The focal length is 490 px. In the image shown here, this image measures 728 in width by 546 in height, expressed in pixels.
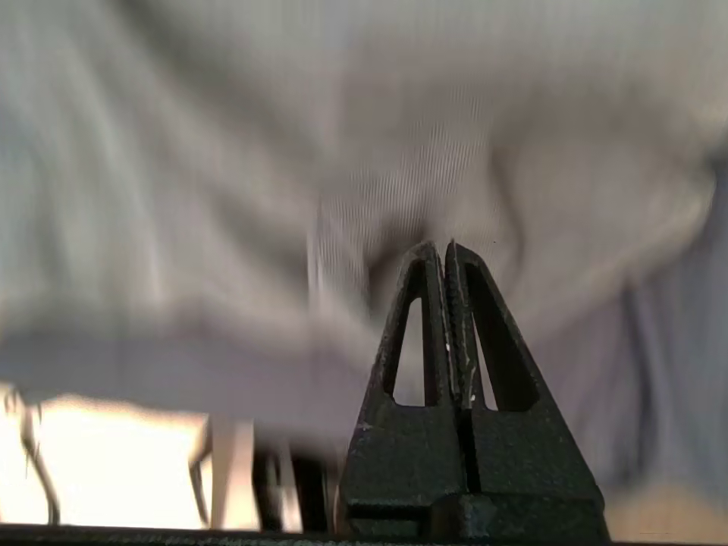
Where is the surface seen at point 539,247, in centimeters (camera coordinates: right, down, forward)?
(7.8, -1.1, 21.1)

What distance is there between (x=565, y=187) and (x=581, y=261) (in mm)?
36

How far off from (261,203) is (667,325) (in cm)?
19.8

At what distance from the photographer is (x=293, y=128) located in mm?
213

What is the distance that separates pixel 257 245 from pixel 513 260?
120mm

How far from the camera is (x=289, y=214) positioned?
0.754 feet

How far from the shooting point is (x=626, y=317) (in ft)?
0.730

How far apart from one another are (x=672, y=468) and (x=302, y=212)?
0.229 m

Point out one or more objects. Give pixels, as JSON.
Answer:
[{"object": "pale fabric", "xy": [214, 151]}]

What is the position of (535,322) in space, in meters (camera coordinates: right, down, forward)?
(0.082, 0.024, 0.227)

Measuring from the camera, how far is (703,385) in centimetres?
22.2

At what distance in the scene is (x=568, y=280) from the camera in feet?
0.712

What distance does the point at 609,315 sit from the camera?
224 mm

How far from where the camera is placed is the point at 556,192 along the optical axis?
20.0 cm

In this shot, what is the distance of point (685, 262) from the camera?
0.678 feet
